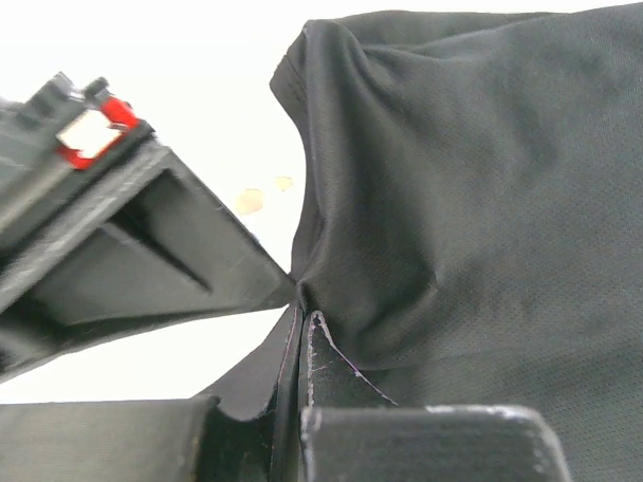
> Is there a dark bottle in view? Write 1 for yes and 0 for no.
0
